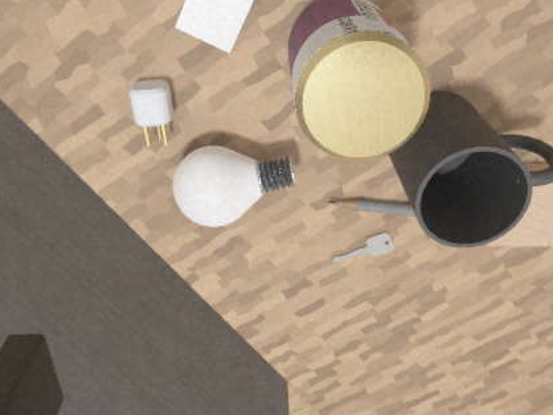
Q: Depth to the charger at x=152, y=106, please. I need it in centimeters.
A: 38.7 cm
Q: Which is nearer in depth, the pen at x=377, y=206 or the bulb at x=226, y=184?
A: the bulb
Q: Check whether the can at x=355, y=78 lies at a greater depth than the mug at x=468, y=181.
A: no
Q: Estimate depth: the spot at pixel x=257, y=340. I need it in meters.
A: 0.538 m
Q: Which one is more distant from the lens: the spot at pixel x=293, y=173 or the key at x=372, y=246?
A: the key at x=372, y=246
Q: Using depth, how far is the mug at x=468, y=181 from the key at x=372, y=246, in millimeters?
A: 102 mm
